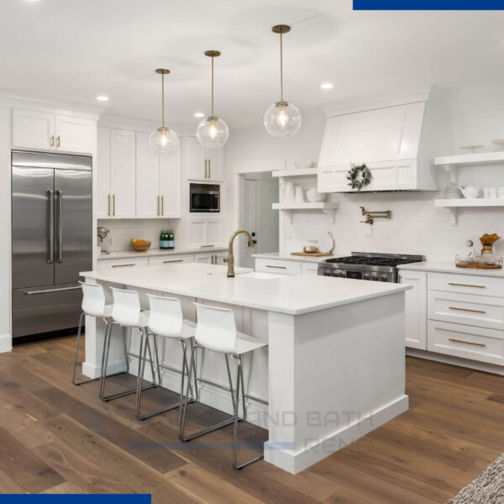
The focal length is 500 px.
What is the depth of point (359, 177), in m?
5.266
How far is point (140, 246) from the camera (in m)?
6.590
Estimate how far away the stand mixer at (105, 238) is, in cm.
638.7
